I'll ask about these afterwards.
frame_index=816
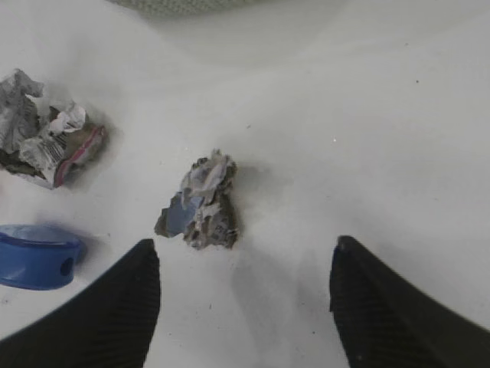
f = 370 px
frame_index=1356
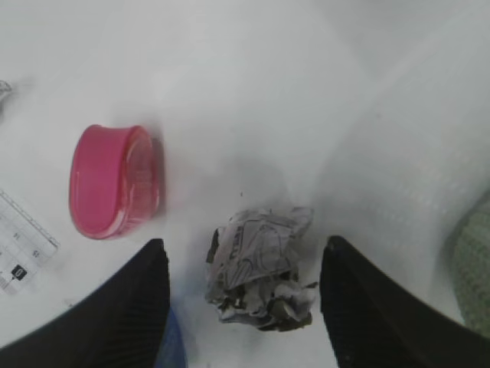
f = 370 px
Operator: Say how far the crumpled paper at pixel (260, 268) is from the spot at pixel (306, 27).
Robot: 3.6 inches
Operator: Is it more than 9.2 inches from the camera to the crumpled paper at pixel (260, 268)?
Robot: no
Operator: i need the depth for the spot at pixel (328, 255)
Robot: 4.3 inches
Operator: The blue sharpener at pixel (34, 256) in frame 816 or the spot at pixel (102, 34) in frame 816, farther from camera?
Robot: the spot at pixel (102, 34) in frame 816
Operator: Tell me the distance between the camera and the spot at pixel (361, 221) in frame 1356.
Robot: 5.9 inches
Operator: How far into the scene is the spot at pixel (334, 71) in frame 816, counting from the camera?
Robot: 6.2 inches
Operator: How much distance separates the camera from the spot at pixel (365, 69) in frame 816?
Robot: 6.1 inches
